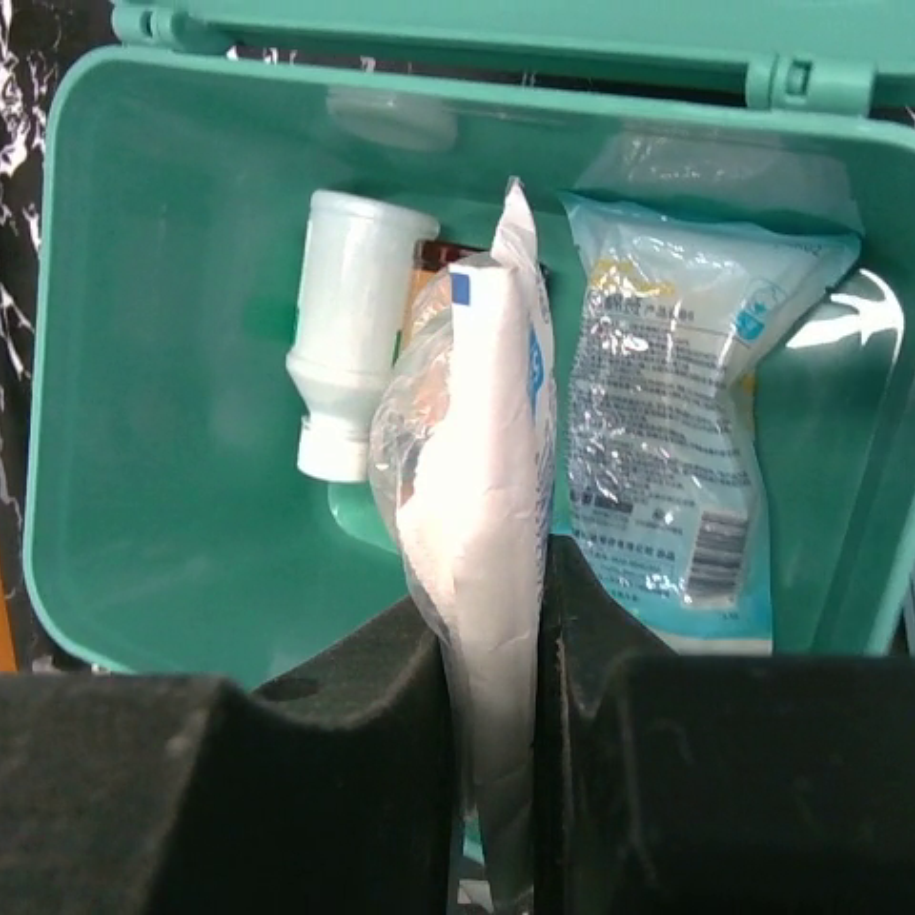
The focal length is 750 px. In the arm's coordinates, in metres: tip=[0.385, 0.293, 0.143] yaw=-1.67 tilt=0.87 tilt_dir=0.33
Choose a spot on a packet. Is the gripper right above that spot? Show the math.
Packet: pixel (691, 304)
Where the gripper would land: (643, 491)
Gap right in the image ~ 0.013 m
Gap up in the image ~ 0.056 m
Image right, in the arm's axes = (cos(yaw), sin(yaw)) = (cos(-1.67), sin(-1.67)) = (-0.099, -0.995)
Image up, in the arm's axes = (-sin(yaw), cos(yaw)) = (0.995, -0.099)
Move = gap right * image right + gap up * image up = 0.013 * (-0.099, -0.995) + 0.056 * (0.995, -0.099) = (0.054, -0.018) m
Goal = tip + move = (0.385, 0.293) + (0.054, -0.018) = (0.439, 0.275) m
Distance to move = sqrt(0.054**2 + (-0.018)**2) = 0.057 m
Lined up (within 0.02 m)? 0.057 >= 0.02, so no
